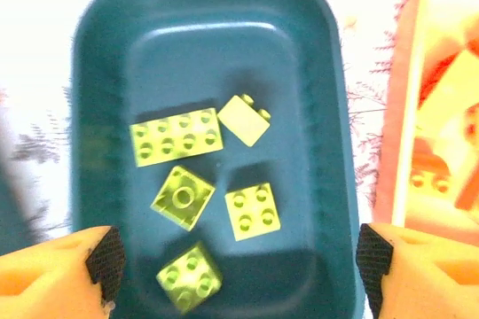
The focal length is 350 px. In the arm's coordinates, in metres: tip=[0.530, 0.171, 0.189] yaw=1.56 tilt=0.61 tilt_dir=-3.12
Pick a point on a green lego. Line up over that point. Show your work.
Green lego: pixel (190, 278)
Where the gripper would land: (244, 198)
Offset right in the picture ≈ -0.037 m
Offset up in the picture ≈ -0.052 m
Picture right, in the arm's axes = (cos(yaw), sin(yaw)) = (cos(1.56), sin(1.56)) = (0.011, 1.000)
Picture up, in the arm's axes = (-sin(yaw), cos(yaw)) = (-1.000, 0.011)
Move = offset right · picture right + offset up · picture up = -0.037 · (0.011, 1.000) + (-0.052) · (-1.000, 0.011) = (0.052, -0.038) m
New position = tip + move = (0.530, 0.171) + (0.052, -0.038) = (0.582, 0.133) m
Distance to move = √(0.052² + (-0.038)²) = 0.064 m
Lined up already (within 0.02 m)? 0.064 ≥ 0.02, so no
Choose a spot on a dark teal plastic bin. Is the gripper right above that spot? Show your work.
Dark teal plastic bin: pixel (187, 39)
Where the gripper would land: (244, 198)
Offset right in the picture ≈ -0.042 m
Offset up in the picture ≈ 0.121 m
Picture right, in the arm's axes = (cos(yaw), sin(yaw)) = (cos(1.56), sin(1.56)) = (0.011, 1.000)
Picture up, in the arm's axes = (-sin(yaw), cos(yaw)) = (-1.000, 0.011)
Move = offset right · picture right + offset up · picture up = -0.042 · (0.011, 1.000) + 0.121 · (-1.000, 0.011) = (-0.121, -0.041) m
New position = tip + move = (0.530, 0.171) + (-0.121, -0.041) = (0.409, 0.130) m
Distance to move = √((-0.121)² + (-0.041)²) = 0.128 m
Lined up (within 0.02 m)? 0.128 ≥ 0.02, so no
